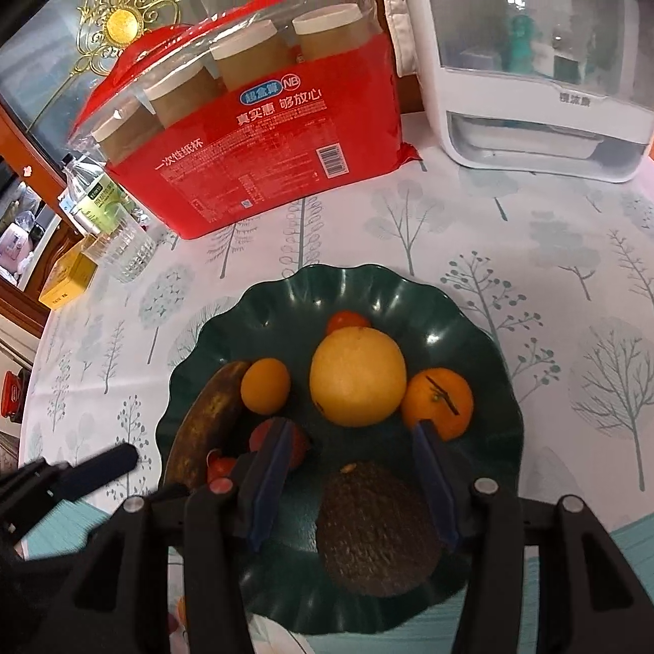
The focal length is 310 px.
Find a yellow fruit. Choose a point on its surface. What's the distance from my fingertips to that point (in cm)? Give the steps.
Where the fingertips would meet: at (355, 430), depth ≈ 12.9 cm
Yellow fruit: at (357, 373), depth ≈ 14.3 cm
Ahead = object depth - fingertip depth = 14.3 - 12.9 = 1.4 cm
Right of the fingertips ≈ 0.1 cm
Down from the fingertips ≈ -2.4 cm
Total distance = sqrt(ahead^2 + right^2 + down^2) = sqrt(1.4^2 + 0.1^2 + (-2.4)^2) = 2.8 cm
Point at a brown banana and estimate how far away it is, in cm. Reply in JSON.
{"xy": [213, 416], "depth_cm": 17.9}
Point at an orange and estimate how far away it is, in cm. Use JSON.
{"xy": [439, 396], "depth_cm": 14.7}
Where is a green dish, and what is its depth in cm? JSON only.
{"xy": [279, 319], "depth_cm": 21.8}
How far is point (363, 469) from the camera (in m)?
0.139
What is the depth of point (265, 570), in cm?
15.1
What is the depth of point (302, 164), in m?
0.251
